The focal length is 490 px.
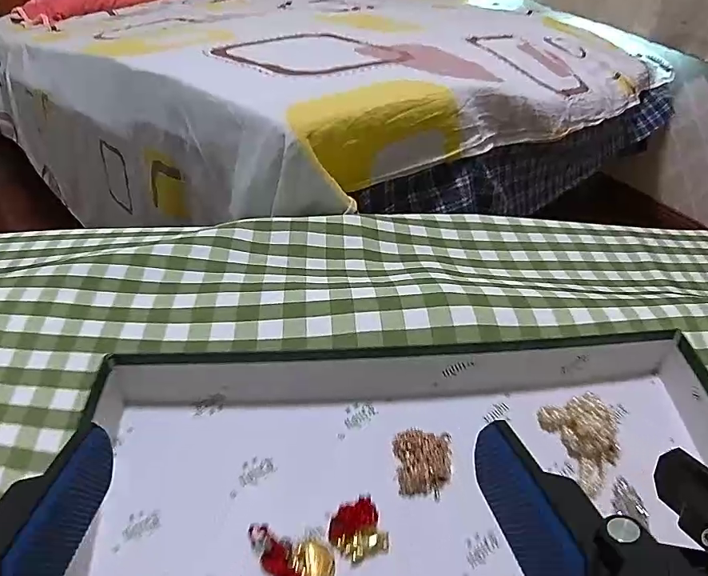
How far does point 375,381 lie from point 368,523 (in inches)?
2.99

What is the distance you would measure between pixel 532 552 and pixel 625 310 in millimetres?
280

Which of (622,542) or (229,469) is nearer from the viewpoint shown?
(622,542)

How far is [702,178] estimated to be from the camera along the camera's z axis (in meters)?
1.313

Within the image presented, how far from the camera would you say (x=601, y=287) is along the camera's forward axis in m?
0.371

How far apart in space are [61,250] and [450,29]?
2.881 ft

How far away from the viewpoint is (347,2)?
1.190m

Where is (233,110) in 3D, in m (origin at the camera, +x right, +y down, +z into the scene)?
(-0.109, -0.166, 0.428)

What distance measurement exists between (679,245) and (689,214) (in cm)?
126.6

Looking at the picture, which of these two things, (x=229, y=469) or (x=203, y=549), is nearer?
(x=203, y=549)

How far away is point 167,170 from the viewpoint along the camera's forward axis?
55.0cm

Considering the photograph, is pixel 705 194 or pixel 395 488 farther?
pixel 705 194

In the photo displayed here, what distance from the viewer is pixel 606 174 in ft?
5.163

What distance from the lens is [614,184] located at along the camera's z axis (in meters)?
1.574

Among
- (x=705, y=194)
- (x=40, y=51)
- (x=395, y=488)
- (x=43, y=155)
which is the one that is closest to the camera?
(x=395, y=488)

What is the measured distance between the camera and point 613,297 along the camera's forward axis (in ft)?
1.095

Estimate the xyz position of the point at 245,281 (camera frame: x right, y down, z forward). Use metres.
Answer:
(-0.075, -0.005, 0.335)

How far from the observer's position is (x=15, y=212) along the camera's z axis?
1369 mm

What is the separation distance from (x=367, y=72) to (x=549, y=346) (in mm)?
409

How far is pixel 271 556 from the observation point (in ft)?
0.575

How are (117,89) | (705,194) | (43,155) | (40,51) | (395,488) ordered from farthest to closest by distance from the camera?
(705,194) → (43,155) → (40,51) → (117,89) → (395,488)

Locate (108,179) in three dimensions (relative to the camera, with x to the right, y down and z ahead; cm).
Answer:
(-39.5, -18.0, 71.6)

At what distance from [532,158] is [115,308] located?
639mm
